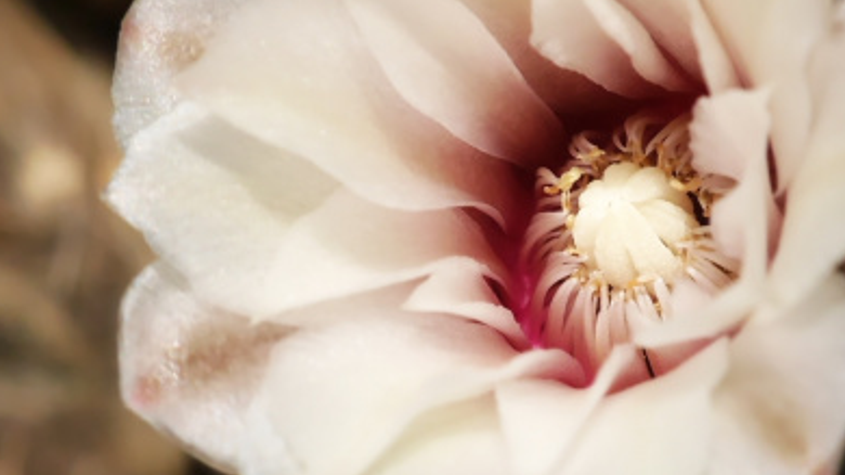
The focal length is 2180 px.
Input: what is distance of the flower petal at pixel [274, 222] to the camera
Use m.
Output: Somewhere near 0.121 metres.
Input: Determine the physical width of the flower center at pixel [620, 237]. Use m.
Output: 0.012 metres, roughly.
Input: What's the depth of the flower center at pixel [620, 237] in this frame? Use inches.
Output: Close to 5.0 inches.
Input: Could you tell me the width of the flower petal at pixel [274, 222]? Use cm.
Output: Around 0.9 centimetres across.
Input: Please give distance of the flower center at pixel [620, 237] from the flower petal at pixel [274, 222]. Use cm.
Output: 2.0 centimetres
